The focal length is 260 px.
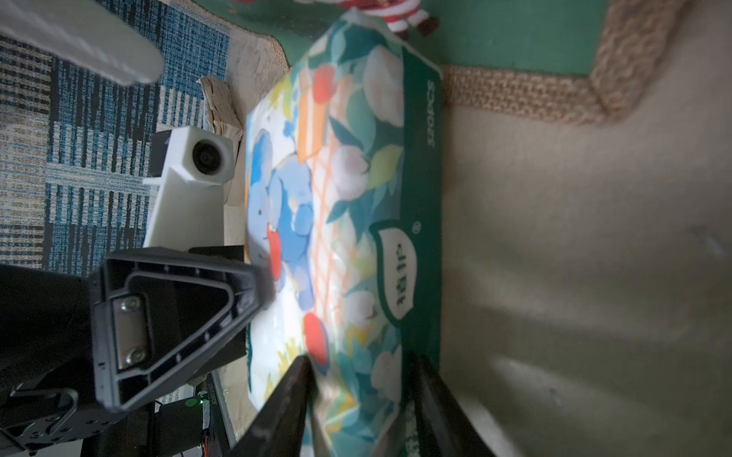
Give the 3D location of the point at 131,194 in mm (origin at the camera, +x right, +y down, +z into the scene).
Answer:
(-480, -62, 535)

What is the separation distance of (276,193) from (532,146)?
0.10 m

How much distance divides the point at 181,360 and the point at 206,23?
2.235ft

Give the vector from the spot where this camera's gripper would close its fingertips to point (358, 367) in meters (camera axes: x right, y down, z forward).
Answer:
(-0.002, -0.009, -0.015)

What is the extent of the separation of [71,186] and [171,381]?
0.60m

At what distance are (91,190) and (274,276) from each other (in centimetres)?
62.7

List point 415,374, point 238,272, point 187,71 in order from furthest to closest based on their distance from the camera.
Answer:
point 187,71 > point 238,272 > point 415,374

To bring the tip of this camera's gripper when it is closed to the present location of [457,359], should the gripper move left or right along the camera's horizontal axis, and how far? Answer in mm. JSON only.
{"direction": "right", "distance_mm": 37}

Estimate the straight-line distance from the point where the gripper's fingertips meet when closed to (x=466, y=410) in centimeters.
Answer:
4.2

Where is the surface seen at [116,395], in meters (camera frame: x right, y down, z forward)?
(-0.111, 0.071, 0.116)

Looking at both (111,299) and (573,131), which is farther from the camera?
(111,299)

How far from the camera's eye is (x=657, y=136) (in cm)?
6.3

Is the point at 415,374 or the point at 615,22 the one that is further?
the point at 415,374

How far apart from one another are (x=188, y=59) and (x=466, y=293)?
698 mm

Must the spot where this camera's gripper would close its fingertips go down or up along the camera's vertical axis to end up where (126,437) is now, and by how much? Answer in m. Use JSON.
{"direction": "down", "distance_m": 0.202}

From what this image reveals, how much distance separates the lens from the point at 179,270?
0.12 metres

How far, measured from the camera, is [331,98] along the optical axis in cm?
7.5

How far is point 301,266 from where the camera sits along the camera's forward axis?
9.5 cm

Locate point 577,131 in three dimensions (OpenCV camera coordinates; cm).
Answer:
(6.3, -2.6, 7.5)

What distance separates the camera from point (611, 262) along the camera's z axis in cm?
6.9

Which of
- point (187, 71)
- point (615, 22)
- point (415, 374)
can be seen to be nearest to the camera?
point (615, 22)

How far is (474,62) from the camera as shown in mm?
96

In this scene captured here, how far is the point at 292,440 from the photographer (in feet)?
0.25

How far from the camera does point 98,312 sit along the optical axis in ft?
0.42

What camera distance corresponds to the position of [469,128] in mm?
101

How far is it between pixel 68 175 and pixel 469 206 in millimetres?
700
